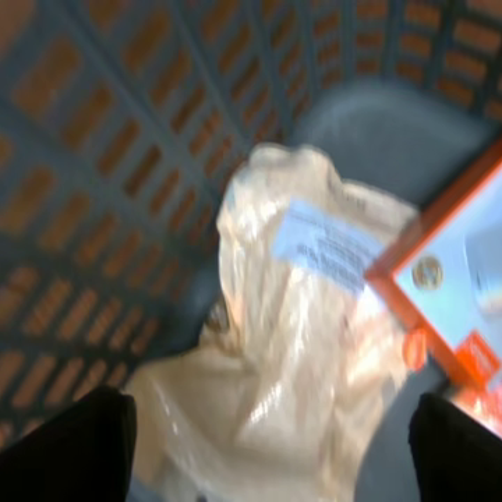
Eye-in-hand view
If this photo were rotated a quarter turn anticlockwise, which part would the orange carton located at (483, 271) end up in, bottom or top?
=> top
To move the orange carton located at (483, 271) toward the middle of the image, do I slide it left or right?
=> left
